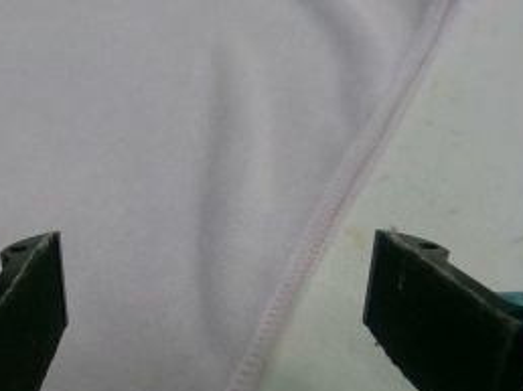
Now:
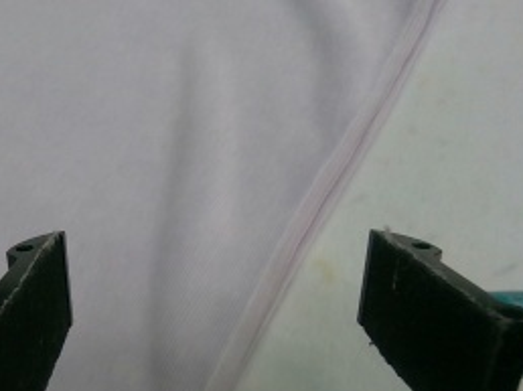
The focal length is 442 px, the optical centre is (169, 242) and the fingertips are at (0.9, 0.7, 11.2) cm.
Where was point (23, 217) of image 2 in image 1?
[44, 214]
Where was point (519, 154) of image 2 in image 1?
out of view
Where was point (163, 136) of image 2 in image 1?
[199, 121]
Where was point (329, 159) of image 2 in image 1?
[357, 141]
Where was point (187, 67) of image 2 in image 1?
[219, 63]
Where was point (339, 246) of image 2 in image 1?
[370, 216]
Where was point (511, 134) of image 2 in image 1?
[519, 127]
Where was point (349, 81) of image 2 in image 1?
[371, 78]
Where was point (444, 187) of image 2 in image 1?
[461, 170]
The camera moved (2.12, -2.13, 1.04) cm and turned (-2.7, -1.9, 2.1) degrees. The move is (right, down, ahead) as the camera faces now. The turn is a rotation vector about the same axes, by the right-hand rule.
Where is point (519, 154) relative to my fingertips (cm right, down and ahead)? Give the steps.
Same point in image 1: out of view, so can't triangulate
Estimated depth ~ 15.9 cm
Right of the camera = (x - centre x) * depth / focal length = (519 - 169) * 15.9 / 442 = 12.6 cm
Down from the camera = (y - centre y) * depth / focal length = (154 - 242) * 15.9 / 442 = -3.2 cm
From the fingertips = (right, down, depth) - fingertips = (12.6, -3.2, 15.9) - (0.9, 0.7, 11.2) = (11.7, -3.9, 4.7) cm
Would closing now pinch that exact spot? no
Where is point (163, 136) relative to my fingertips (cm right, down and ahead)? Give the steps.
Same point in image 1: (199, 121)
Lens distortion: small
Corrected for the turn = (199, 121) rotated by (2.7, 1.9, -2.1) degrees = (209, 97)
Disparity in x = 209 - 163 = 46 px
Pixels from centre = 209 - 169 = 40 px
Depth = (focal length * move right - pixels from centre * move ahead) / disparity = (442 * 2.12 - 40 * 1.04) / 46 = (937.04 - 41.6) / 46 = 895.44 / 46 = 19.5 cm
Right of the camera = (x - centre x) * depth / focal length = (163 - 169) * 19.5 / 442 = -0.3 cm
Down from the camera = (y - centre y) * depth / focal length = (136 - 242) * 19.5 / 442 = -4.7 cm
From the fingertips = (right, down, depth) - fingertips = (-0.3, -4.7, 19.5) - (0.9, 0.7, 11.2) = (-1.2, -5.4, 8.3) cm
Would closing now pinch that exact spot? no
